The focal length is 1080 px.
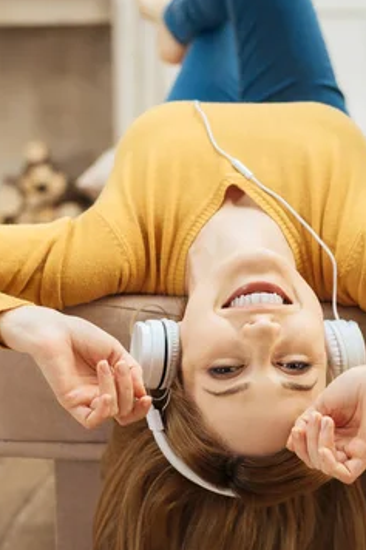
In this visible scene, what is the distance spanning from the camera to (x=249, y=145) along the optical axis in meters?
1.50

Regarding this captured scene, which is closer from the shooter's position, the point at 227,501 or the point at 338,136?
the point at 227,501

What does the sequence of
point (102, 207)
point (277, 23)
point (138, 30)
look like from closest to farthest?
point (102, 207), point (277, 23), point (138, 30)

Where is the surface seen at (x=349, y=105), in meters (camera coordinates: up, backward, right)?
(0.65, -4.16, 0.64)

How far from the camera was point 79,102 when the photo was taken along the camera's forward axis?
4091 millimetres

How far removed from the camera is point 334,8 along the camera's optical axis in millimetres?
4047

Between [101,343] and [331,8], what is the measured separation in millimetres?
3196

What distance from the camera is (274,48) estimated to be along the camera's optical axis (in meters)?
1.90

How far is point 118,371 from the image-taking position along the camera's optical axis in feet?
3.45

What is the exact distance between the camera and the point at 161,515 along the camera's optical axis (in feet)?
3.85

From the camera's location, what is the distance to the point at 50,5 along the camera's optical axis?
12.1 ft

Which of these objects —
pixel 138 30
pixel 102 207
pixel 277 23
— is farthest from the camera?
pixel 138 30

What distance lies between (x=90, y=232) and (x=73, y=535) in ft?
1.25

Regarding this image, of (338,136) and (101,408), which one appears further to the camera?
(338,136)

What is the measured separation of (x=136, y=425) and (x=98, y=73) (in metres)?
3.04

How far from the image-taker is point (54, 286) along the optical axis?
1280mm

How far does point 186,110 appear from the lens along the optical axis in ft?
5.29

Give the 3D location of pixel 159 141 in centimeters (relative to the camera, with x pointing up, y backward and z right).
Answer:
(19, -153, -3)

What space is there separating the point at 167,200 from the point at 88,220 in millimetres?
116

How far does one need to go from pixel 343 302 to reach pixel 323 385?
0.23 m

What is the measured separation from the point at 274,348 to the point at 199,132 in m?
0.54

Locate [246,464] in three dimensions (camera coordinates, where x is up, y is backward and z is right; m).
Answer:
(-0.19, -1.08, 0.06)

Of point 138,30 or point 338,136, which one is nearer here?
point 338,136
